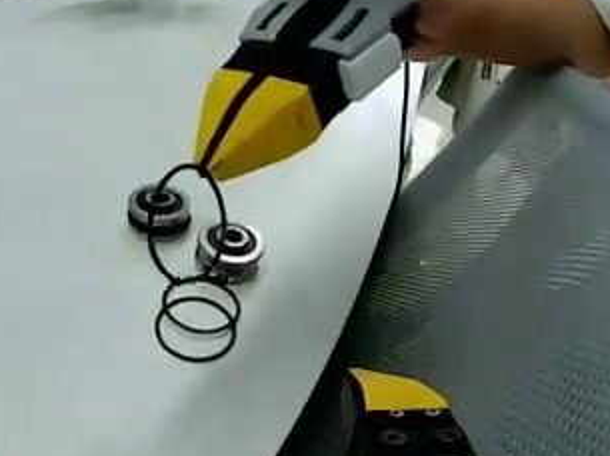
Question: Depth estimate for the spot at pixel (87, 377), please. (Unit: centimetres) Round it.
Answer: 17 centimetres

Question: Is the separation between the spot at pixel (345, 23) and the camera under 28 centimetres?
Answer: yes

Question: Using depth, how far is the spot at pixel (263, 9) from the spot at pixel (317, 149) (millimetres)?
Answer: 238 millimetres

